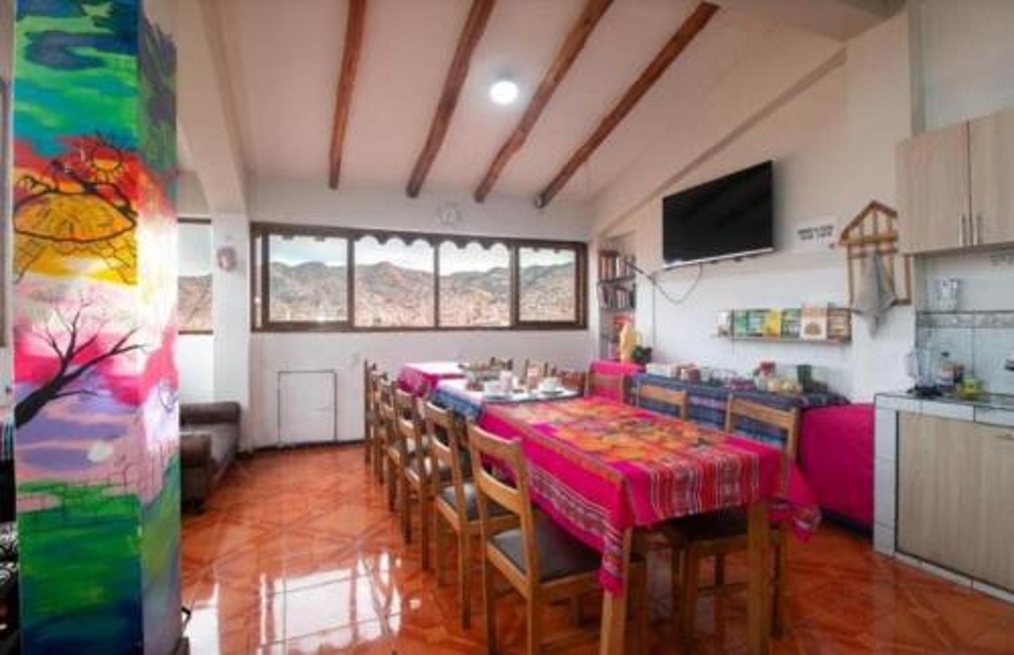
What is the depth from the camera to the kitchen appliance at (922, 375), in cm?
280.9
